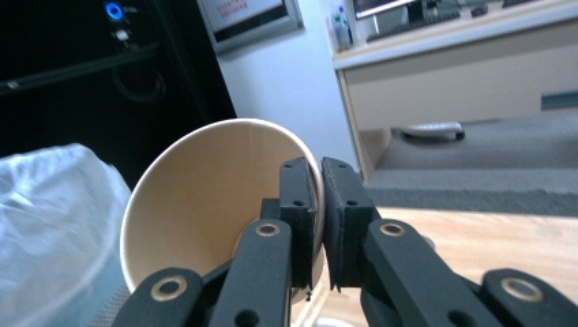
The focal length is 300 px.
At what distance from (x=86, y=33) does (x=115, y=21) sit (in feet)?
0.464

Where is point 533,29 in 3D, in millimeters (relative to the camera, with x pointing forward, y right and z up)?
(1050, 875, 478)

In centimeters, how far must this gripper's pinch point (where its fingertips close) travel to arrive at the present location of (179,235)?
7.9

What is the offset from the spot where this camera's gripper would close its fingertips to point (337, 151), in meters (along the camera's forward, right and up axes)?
(1.623, 0.278, 0.072)

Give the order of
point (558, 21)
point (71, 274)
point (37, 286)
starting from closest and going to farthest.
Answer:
point (37, 286)
point (71, 274)
point (558, 21)

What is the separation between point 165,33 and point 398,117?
1.218 meters

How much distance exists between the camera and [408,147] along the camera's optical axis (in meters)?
1.936

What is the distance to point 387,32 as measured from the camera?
157.2cm

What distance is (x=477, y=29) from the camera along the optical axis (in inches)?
43.59

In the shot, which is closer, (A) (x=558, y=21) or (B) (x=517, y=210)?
(A) (x=558, y=21)

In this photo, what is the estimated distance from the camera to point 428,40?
3.952 feet

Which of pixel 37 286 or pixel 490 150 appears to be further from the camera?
pixel 490 150

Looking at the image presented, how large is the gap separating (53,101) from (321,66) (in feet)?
3.895

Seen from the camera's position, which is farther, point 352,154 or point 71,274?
point 352,154

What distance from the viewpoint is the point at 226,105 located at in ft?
5.276

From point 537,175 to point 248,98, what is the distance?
153.8cm

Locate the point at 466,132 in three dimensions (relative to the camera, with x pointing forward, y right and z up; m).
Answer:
(1.879, 1.139, 0.194)

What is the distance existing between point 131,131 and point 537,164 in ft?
6.529

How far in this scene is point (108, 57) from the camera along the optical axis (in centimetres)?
135.1

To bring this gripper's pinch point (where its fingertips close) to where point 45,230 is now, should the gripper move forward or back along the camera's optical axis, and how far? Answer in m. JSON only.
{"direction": "forward", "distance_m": 0.072}

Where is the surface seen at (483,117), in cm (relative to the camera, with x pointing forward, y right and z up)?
(128.0, 84.8, 19.7)

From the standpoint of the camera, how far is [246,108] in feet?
6.180

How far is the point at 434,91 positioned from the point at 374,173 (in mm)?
615

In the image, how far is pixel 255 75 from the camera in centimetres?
172.0

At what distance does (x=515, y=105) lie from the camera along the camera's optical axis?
119.9cm

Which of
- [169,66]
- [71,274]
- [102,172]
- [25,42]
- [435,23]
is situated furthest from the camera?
[169,66]

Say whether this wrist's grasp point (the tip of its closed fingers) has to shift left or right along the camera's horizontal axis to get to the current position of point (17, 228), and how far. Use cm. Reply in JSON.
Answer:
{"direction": "left", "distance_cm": 16.6}
